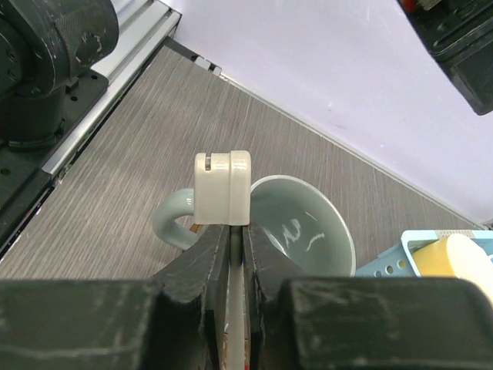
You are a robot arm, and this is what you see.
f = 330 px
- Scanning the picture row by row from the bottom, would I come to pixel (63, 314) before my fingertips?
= yes
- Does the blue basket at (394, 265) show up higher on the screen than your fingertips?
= no
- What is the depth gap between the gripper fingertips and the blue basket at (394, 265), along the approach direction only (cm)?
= 6.3
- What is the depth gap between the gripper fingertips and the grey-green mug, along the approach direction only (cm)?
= 6.7
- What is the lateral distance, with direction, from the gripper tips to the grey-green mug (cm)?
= right: 4.5
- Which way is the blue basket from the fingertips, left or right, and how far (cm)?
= right: 15.1
